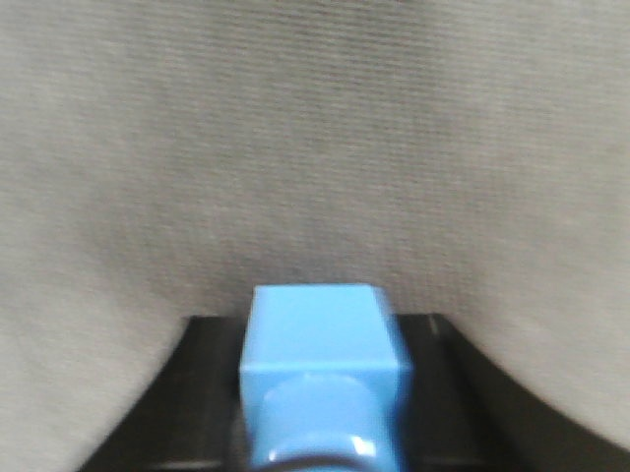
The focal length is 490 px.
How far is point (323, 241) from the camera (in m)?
0.12
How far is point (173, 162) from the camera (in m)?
0.11
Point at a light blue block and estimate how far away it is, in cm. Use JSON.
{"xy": [327, 368], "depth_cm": 8.2}
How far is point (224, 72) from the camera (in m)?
0.11
